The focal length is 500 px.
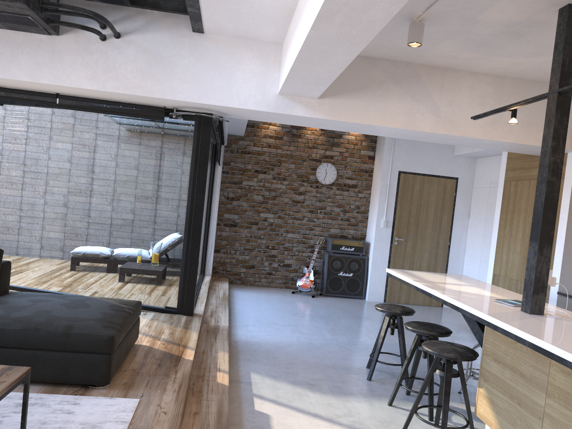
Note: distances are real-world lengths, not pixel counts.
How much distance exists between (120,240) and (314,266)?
387 centimetres

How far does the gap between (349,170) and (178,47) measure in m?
4.44

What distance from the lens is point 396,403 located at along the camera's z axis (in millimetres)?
3819

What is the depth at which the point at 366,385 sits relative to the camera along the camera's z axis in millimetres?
4152

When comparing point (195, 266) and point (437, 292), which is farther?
point (195, 266)

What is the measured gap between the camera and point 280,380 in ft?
13.3

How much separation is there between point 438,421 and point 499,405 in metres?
0.76

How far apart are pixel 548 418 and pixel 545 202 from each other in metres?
1.36

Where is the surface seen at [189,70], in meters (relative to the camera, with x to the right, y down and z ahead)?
(-0.86, -1.35, 4.40)

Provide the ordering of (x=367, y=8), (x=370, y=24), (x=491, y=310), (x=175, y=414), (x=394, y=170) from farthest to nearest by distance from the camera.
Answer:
(x=394, y=170), (x=491, y=310), (x=175, y=414), (x=370, y=24), (x=367, y=8)

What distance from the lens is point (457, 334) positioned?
6323 mm

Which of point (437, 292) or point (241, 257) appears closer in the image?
point (437, 292)

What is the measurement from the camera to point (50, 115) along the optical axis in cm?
528

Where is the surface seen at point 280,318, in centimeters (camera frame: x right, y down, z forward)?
(-7, 120, 619)

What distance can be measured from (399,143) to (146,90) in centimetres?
464

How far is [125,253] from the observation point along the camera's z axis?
16.9ft

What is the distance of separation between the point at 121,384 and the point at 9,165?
3409mm

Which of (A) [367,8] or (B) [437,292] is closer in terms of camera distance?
(A) [367,8]

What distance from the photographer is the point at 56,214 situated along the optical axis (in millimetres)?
5292

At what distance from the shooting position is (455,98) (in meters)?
4.70

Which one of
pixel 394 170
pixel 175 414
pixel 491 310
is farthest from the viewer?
pixel 394 170

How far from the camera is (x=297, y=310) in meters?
6.70

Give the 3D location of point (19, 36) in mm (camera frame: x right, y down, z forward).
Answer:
(-2274, -1586, 4222)
